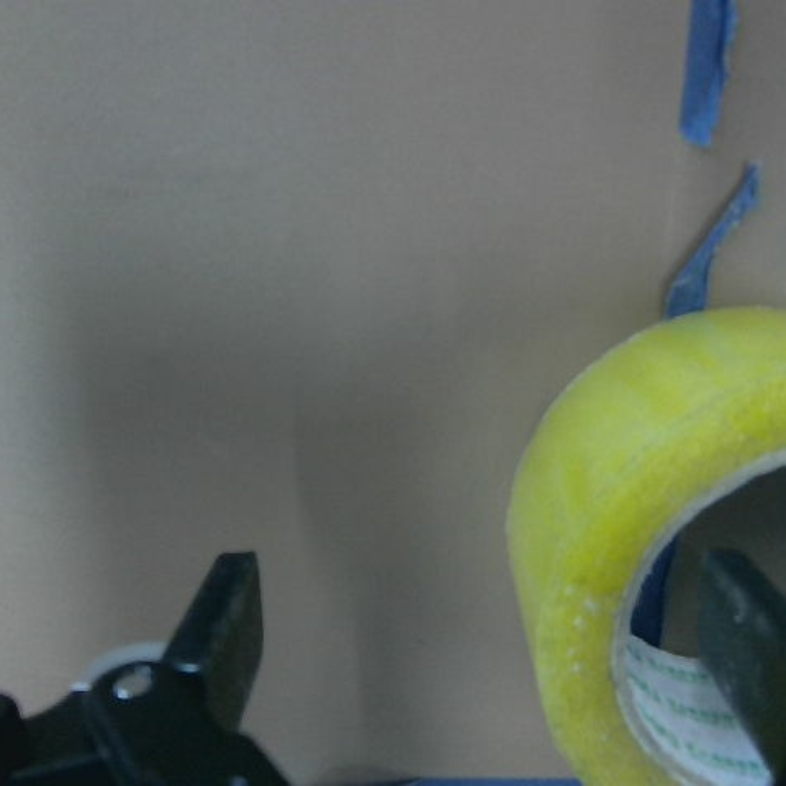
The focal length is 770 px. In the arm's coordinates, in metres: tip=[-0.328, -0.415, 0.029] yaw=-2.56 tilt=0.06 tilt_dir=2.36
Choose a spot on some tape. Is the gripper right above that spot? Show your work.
Tape: at (716, 400)
Where the gripper would land: (469, 507)
Error right in the picture ≈ 0.041 m
Error up in the picture ≈ 0.041 m
Picture right, in the arm's axes = (cos(yaw), sin(yaw)) = (cos(-2.56), sin(-2.56)) = (-0.836, -0.549)
Picture up, in the arm's axes = (-sin(yaw), cos(yaw)) = (0.549, -0.836)
Move = error right × picture right + error up × picture up = 0.041 × (-0.836, -0.549) + 0.041 × (0.549, -0.836) = (-0.012, -0.057) m
Goal = tip + move = (-0.328, -0.415) + (-0.012, -0.057) = (-0.340, -0.472) m
Distance to move = √((-0.012)² + (-0.057)²) = 0.058 m
Lined up (within 0.02 m)? 0.058 ≥ 0.02, so no
